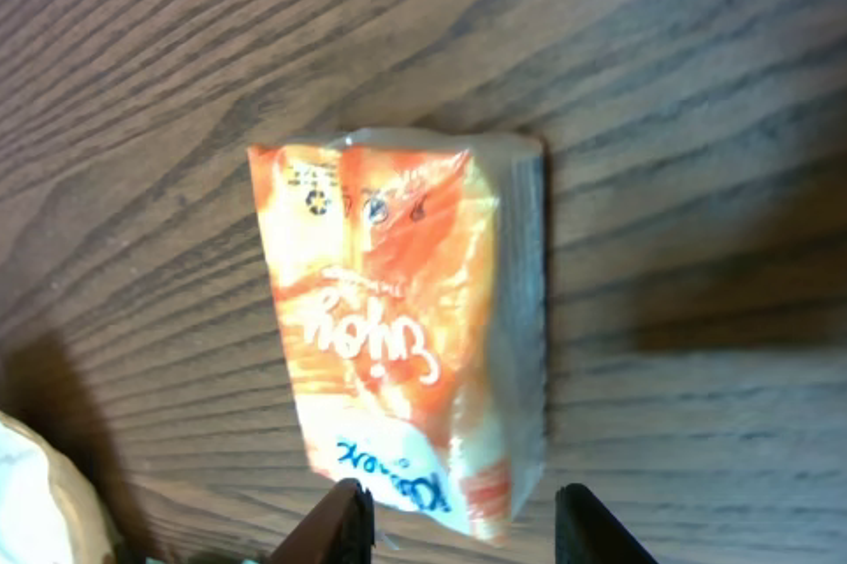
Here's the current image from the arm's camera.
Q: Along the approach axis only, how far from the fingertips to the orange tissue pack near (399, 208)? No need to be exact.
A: ~2 cm
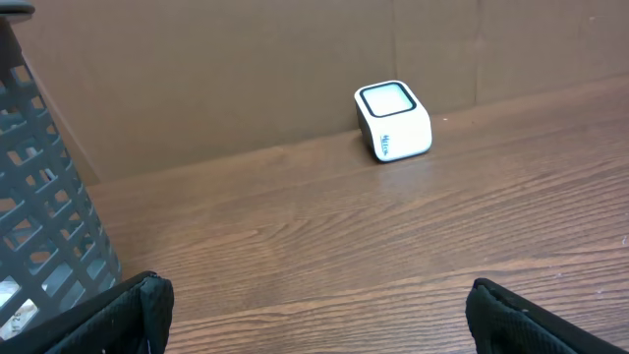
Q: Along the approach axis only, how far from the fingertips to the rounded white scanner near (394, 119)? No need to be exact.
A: ~39 cm
